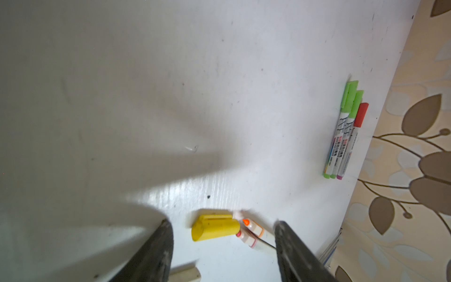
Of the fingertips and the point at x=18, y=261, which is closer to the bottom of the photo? the point at x=18, y=261
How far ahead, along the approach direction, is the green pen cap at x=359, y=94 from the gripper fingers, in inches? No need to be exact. 7 in
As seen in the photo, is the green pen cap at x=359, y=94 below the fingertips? no
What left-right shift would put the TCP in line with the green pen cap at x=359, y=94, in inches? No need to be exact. 8 in right
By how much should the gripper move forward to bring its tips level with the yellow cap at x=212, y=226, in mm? 12 mm
